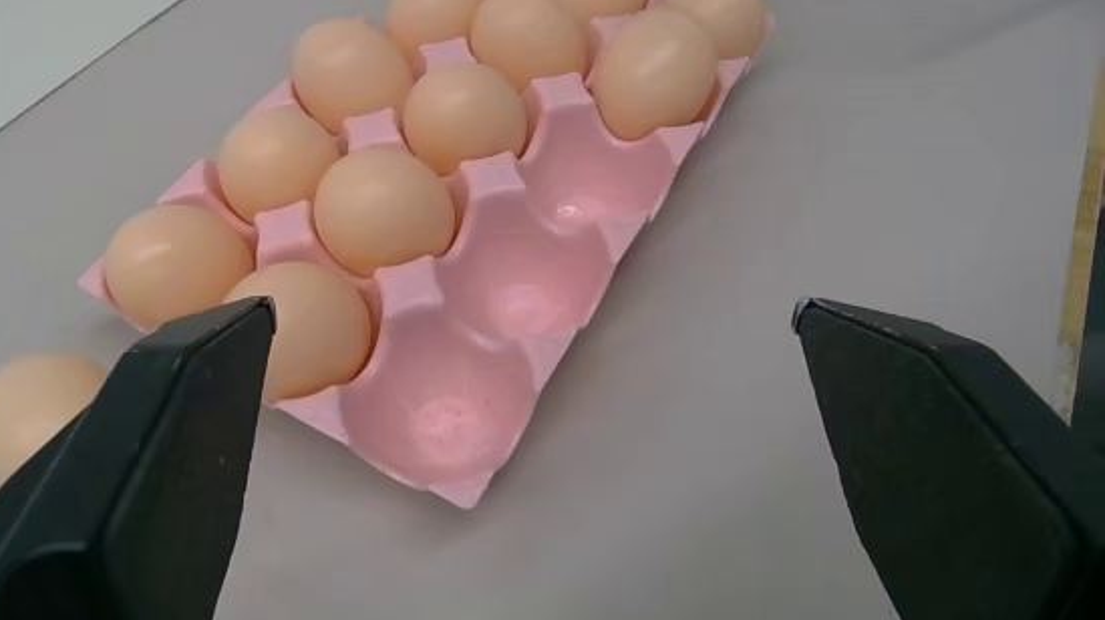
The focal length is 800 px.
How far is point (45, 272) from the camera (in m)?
0.265
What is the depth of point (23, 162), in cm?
30.1
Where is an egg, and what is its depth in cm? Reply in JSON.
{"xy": [383, 210], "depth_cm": 22.0}
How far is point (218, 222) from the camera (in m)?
0.232
